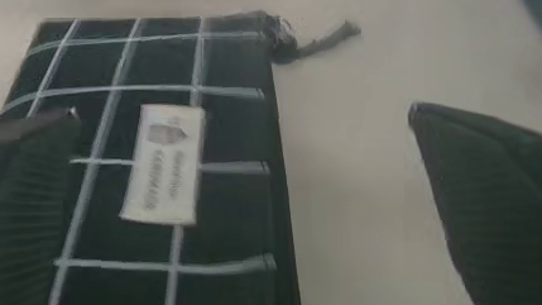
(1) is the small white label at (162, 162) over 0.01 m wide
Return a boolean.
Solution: true
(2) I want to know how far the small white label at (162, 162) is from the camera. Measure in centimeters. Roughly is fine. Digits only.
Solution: 17
